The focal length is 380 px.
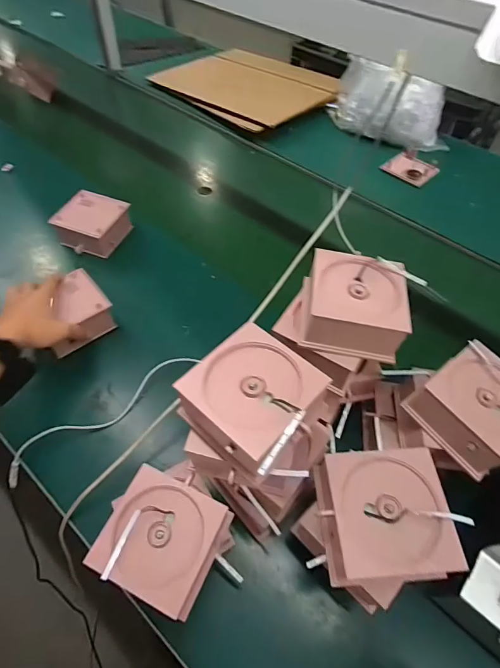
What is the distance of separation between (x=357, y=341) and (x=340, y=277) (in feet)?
0.24

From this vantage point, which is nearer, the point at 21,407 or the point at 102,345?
the point at 21,407

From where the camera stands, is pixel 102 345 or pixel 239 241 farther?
pixel 239 241

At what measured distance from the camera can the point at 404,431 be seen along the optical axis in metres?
0.49

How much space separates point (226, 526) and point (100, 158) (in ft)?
3.97

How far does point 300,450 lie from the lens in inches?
16.72

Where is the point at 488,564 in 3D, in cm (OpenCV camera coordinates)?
(24.3, 23.4, 39.1)

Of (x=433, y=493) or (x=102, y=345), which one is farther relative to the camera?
(x=102, y=345)

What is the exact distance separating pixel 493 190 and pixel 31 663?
143.9 cm

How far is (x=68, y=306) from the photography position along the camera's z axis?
594 mm

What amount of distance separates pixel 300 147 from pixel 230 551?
94.5 centimetres

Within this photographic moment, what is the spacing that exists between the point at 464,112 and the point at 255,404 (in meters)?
1.08

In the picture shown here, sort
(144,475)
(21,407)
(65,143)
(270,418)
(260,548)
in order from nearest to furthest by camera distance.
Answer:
(270,418)
(144,475)
(260,548)
(21,407)
(65,143)

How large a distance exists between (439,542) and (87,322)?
0.52m

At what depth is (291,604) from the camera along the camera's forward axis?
1.452 feet

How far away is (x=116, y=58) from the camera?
1.15 m

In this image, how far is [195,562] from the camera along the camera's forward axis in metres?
0.37

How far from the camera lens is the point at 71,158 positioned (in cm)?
120.6

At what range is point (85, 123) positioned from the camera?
45.43 inches

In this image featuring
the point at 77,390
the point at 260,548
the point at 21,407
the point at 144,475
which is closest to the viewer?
the point at 144,475

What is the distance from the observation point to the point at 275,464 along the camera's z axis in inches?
13.97

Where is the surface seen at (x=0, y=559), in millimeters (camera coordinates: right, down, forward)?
(-565, 512, 872)

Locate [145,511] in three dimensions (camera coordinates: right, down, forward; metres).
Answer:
(-0.106, 0.180, 0.392)
